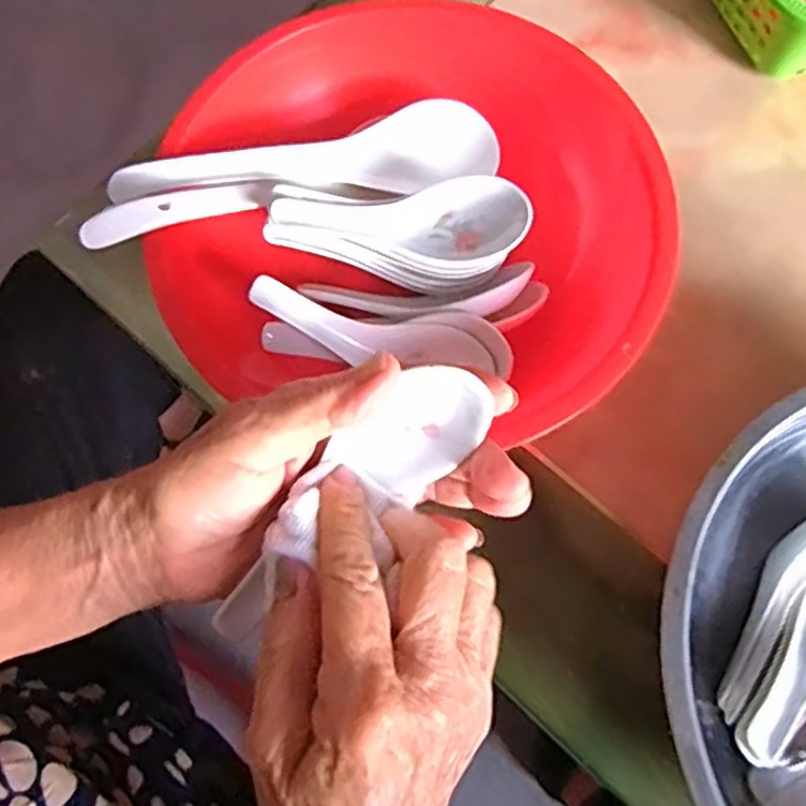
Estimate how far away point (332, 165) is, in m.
0.38
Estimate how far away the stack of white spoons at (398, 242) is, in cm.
37.9
